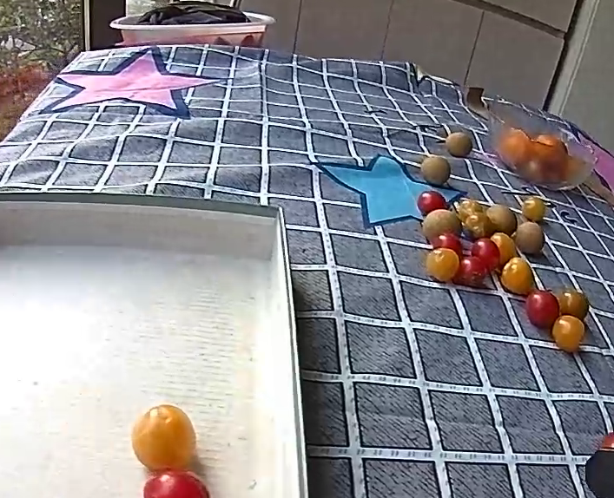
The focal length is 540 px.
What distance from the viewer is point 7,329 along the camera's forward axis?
0.757ft

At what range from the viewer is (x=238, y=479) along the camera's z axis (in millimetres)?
189

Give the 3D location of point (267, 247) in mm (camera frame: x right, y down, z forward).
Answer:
(-22, -1, 311)

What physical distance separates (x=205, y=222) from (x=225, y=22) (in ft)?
3.437

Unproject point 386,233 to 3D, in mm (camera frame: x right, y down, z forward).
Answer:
(54, -12, 367)

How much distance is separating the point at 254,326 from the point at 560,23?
69.47 inches

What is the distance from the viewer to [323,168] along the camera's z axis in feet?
1.391

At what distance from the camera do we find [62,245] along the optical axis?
293mm

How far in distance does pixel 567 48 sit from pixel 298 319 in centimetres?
174.1

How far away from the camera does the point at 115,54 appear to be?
63.2 centimetres

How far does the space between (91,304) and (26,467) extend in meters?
0.100

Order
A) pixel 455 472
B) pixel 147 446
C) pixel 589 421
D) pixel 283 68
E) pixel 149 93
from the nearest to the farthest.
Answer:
1. pixel 147 446
2. pixel 455 472
3. pixel 589 421
4. pixel 149 93
5. pixel 283 68

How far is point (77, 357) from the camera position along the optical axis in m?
0.224

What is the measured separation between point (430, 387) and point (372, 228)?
0.462ft

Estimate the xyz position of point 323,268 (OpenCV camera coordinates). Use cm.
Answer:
(1.0, 1.1, 31.6)

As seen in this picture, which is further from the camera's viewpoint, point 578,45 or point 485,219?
point 578,45

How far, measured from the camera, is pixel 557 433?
24.7cm

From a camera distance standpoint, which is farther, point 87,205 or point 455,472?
point 87,205

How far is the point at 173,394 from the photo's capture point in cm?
21.7

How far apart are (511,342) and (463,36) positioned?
1598 millimetres

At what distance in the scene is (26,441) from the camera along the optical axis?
181mm

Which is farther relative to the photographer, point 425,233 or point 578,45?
point 578,45

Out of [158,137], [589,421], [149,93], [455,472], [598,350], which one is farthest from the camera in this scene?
[149,93]
